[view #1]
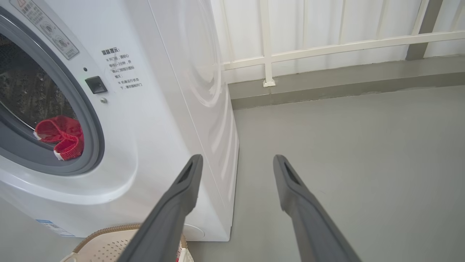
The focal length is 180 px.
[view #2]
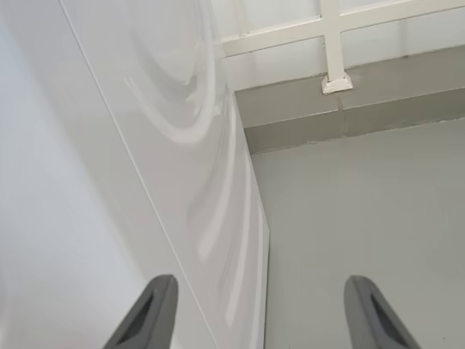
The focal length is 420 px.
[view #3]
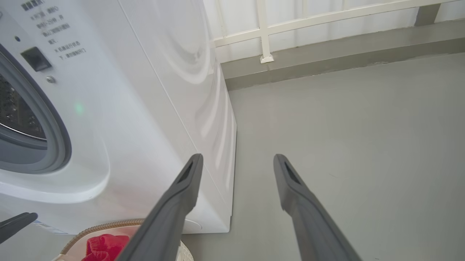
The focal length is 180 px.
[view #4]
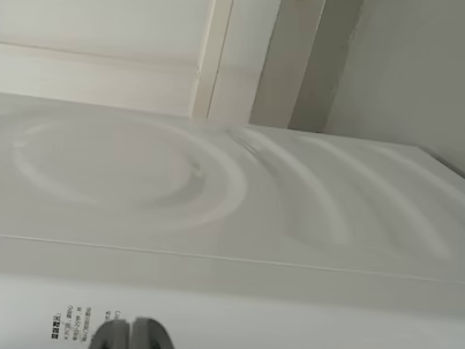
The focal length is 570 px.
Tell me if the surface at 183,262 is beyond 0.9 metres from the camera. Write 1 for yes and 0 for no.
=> 0
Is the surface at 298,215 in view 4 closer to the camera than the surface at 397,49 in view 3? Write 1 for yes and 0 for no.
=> 1
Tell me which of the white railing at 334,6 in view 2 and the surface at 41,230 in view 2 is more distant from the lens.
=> The white railing at 334,6 in view 2
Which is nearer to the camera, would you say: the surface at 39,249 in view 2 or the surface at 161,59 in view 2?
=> The surface at 39,249 in view 2
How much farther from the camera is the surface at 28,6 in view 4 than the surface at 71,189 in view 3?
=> 0.749 metres
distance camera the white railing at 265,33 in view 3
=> ~0.855 metres
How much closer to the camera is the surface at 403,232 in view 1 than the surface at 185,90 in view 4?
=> 0.830 metres
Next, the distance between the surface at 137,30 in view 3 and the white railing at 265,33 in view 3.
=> ~0.808 metres
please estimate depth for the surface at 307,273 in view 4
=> ~0.428 metres
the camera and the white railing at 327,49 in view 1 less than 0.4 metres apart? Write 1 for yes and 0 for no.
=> 0
